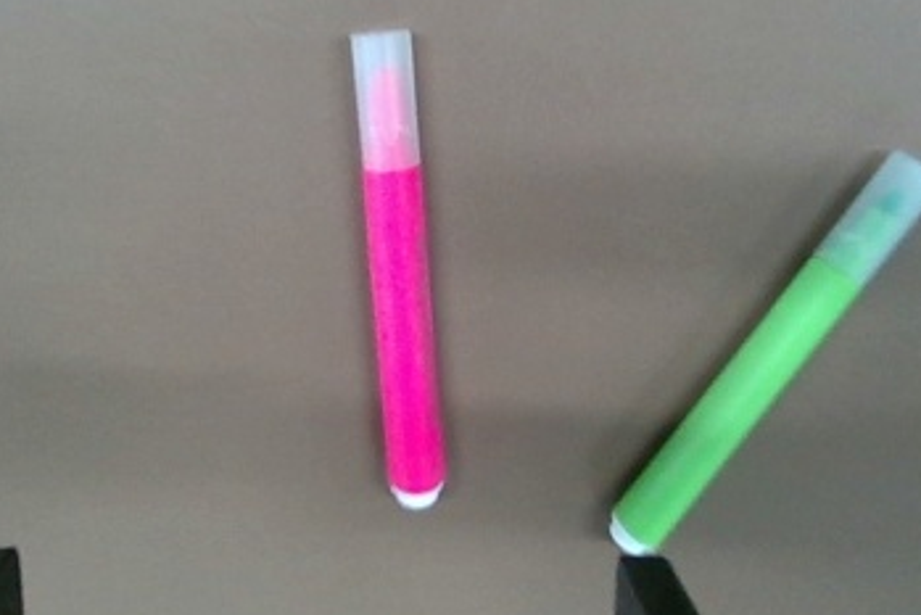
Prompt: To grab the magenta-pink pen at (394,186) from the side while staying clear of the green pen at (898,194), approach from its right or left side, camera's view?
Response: left

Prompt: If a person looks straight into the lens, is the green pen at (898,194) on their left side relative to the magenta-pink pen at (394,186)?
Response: yes

